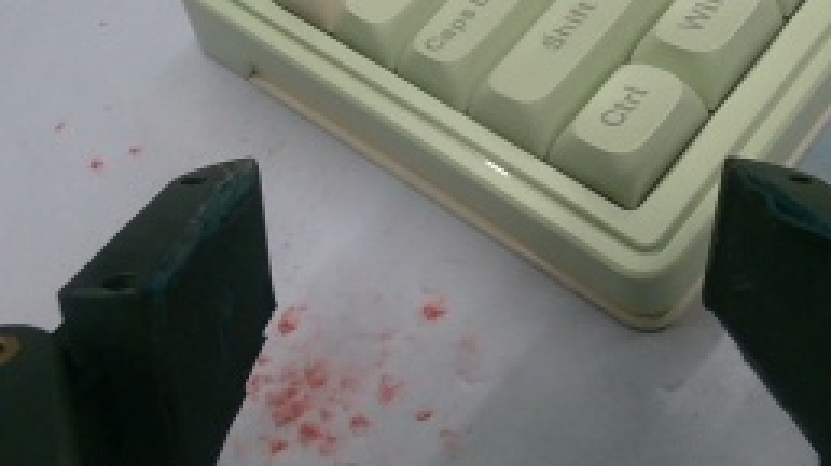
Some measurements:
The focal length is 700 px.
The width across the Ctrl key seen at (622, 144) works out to 0.02 meters.
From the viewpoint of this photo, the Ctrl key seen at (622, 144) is 0.11 meters away.
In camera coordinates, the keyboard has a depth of 0.13 meters.
